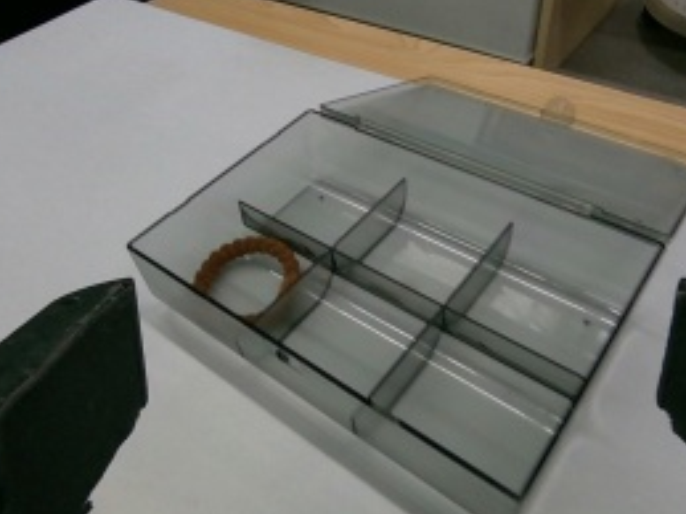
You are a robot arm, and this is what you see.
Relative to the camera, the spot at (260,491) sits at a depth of 212 mm.
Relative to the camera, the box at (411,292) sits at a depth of 245 mm.
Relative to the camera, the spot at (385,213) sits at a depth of 288 mm.
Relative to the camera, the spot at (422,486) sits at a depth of 209 mm.
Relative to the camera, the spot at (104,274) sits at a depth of 297 mm.
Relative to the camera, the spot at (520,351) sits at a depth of 220 mm.
